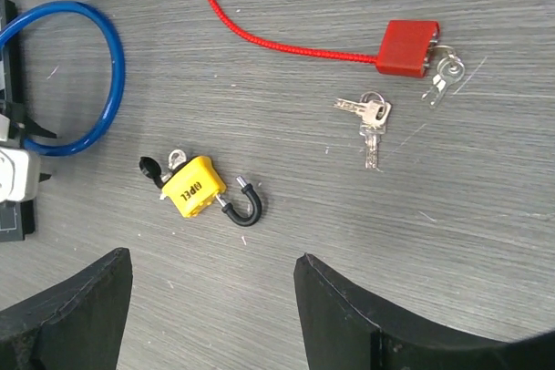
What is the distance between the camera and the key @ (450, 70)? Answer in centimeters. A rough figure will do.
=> 26 centimeters.
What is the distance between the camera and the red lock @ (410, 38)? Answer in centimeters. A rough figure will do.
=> 26 centimeters.
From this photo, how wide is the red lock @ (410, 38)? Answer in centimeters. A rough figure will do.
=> 3 centimeters.
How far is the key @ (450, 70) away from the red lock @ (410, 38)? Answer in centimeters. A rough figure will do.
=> 4 centimeters.
